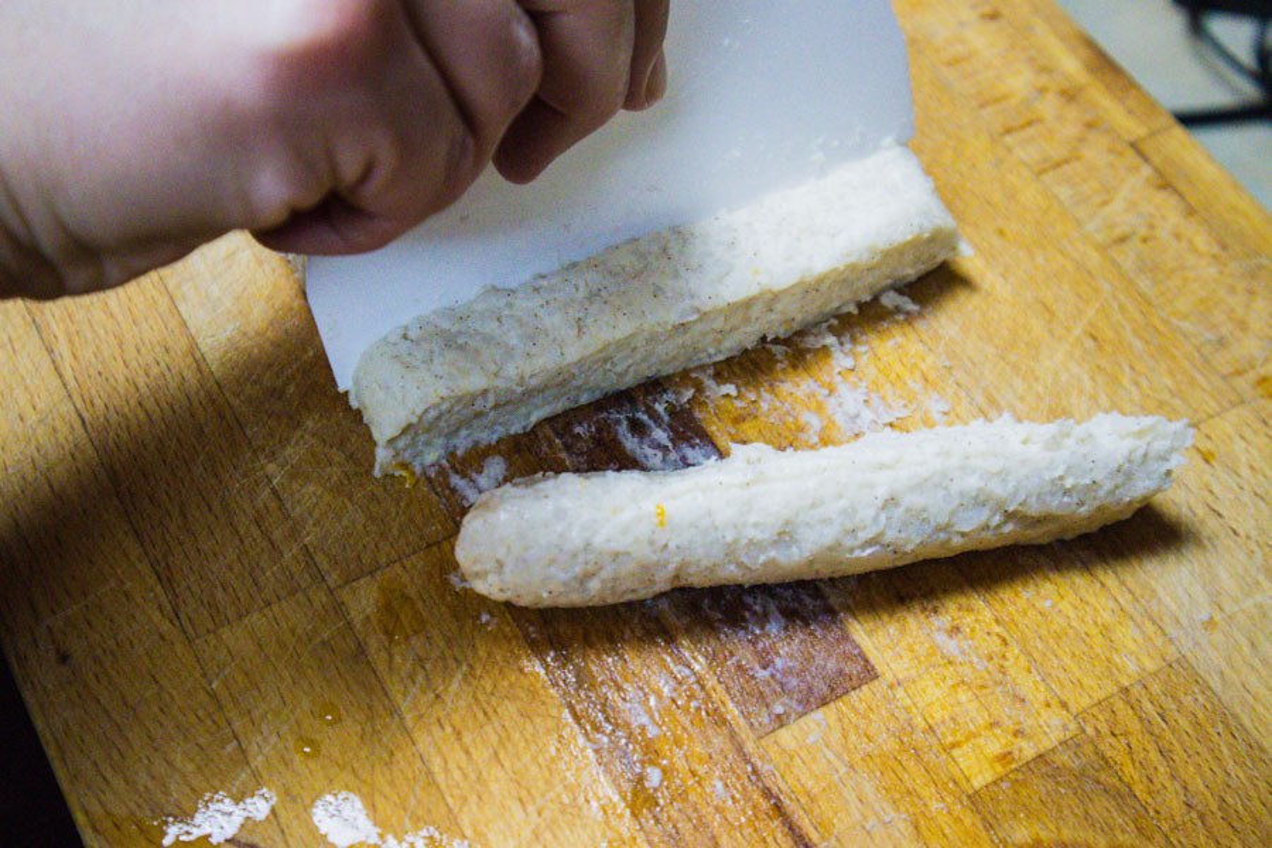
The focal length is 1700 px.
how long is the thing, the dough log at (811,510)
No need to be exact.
5 inches
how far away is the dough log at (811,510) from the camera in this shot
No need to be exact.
12 inches
